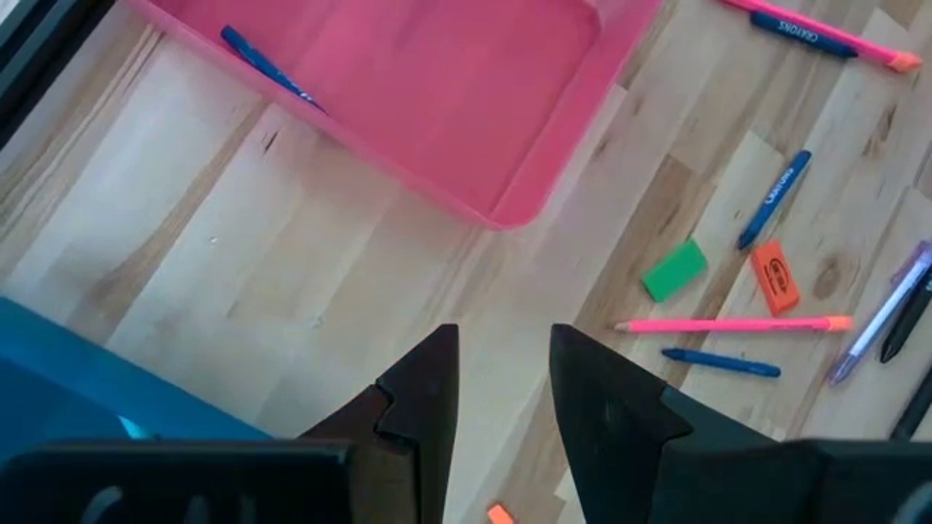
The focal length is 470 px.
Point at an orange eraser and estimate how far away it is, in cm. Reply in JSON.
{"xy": [772, 268], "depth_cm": 31.7}
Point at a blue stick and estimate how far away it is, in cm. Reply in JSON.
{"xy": [685, 355], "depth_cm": 30.6}
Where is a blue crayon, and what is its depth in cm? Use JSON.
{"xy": [781, 188], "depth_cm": 32.3}
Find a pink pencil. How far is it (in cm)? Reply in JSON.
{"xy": [900, 60], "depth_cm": 34.4}
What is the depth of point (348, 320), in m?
0.27
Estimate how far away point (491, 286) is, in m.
0.29
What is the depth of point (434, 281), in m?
0.28
